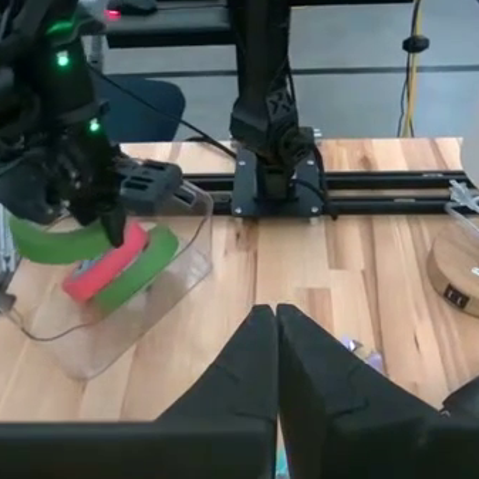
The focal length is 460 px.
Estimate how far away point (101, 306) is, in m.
0.503
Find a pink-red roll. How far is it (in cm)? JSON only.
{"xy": [98, 276], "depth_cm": 50.5}
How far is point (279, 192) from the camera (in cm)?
65.1
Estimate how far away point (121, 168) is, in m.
0.412
